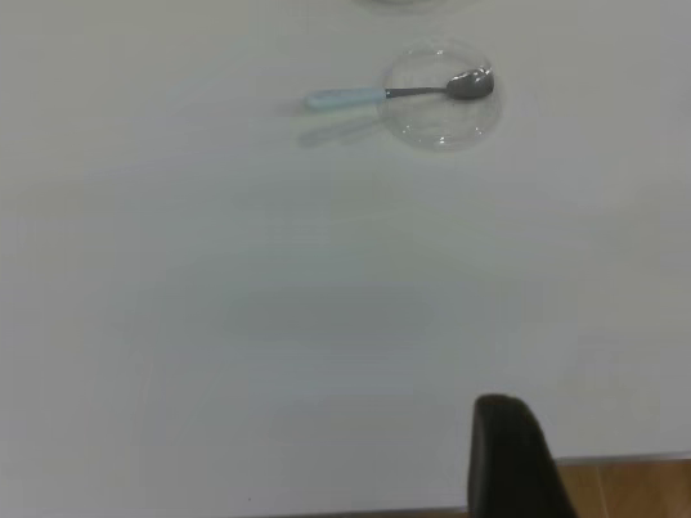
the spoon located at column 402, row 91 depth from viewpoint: 56.4 centimetres
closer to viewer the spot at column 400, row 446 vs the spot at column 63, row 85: the spot at column 400, row 446
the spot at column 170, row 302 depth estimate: 49.6 centimetres
